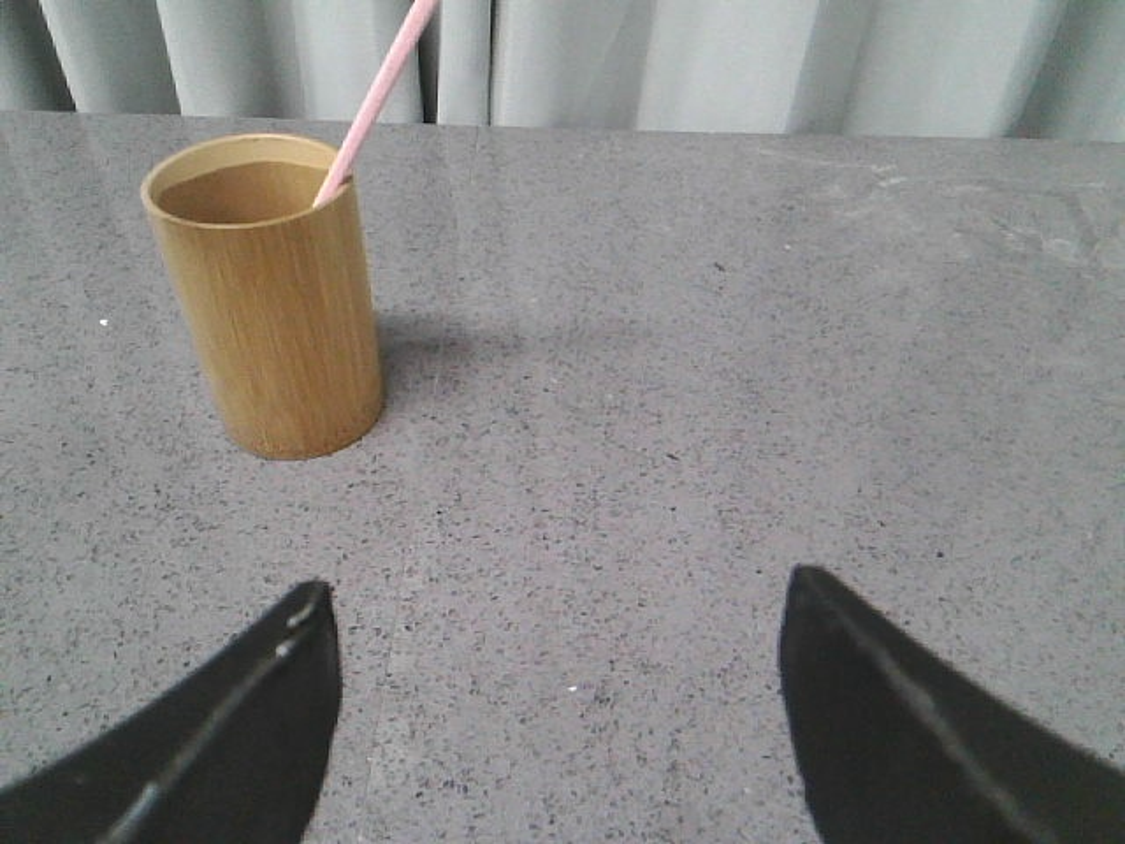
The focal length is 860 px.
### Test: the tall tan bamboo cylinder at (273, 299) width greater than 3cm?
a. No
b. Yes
b

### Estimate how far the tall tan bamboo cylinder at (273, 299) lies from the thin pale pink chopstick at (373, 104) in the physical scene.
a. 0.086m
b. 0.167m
a

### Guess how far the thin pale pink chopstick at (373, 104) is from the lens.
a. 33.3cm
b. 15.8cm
a

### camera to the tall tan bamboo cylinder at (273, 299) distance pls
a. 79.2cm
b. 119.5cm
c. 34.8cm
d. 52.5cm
c

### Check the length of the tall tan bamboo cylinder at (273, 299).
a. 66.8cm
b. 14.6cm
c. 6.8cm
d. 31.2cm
b

